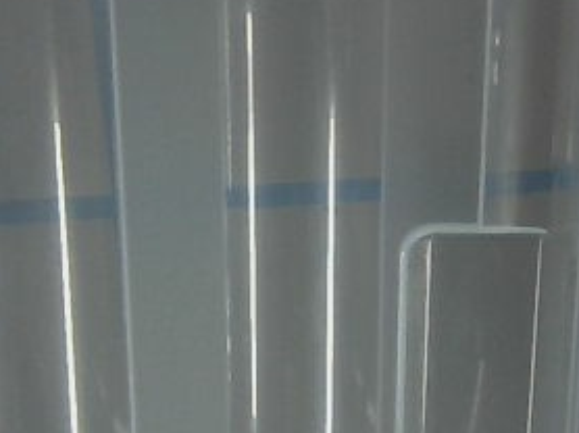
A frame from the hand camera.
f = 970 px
Depth estimate for the point at [53, 334], please. In meters, please.
Answer: 0.434 m
If I'm looking through this camera, how far away is the point at [30, 140] (meters)?
Answer: 0.415 m
How far apart are the point at [53, 334] and the point at [30, 140] in real space, point to point (meters)?
Answer: 0.086 m
What depth does the camera see the point at [28, 371] at (meters)?
Answer: 0.437 m
